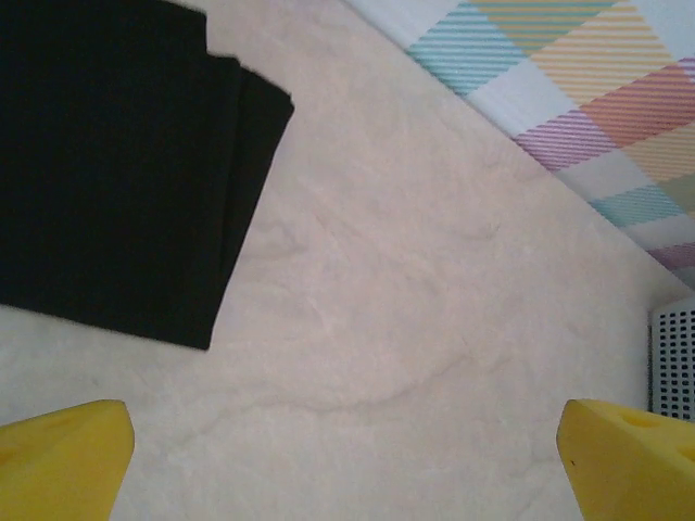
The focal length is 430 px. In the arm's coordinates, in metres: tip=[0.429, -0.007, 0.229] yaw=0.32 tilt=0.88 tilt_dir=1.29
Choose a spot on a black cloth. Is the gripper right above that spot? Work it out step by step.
Black cloth: pixel (141, 138)
Going straight down, the gripper lands at: (152, 384)
Error right in the picture ≈ -0.024 m
Error up in the picture ≈ 0.147 m
Picture right, in the arm's axes = (cos(yaw), sin(yaw)) = (cos(0.32), sin(0.32)) = (0.949, 0.315)
Picture up, in the arm's axes = (-sin(yaw), cos(yaw)) = (-0.315, 0.949)
Move = error right * picture right + error up * picture up = -0.024 * (0.949, 0.315) + 0.147 * (-0.315, 0.949) = (-0.069, 0.132) m
Target = tip + move = (0.429, -0.007) + (-0.069, 0.132) = (0.360, 0.125) m
Distance to move = sqrt((-0.069)^2 + 0.132^2) = 0.149 m
Lined up (within 0.02 m)? 0.149 >= 0.02, so no
